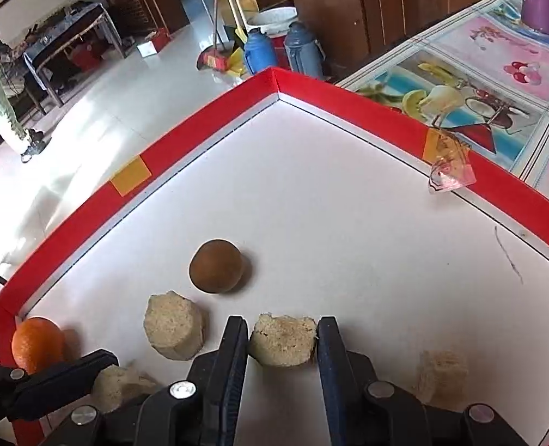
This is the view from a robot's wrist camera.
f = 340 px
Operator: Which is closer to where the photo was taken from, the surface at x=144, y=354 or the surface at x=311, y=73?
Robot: surface at x=144, y=354
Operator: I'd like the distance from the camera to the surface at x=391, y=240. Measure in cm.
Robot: 15.2
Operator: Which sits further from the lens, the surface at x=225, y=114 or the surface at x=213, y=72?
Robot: surface at x=213, y=72
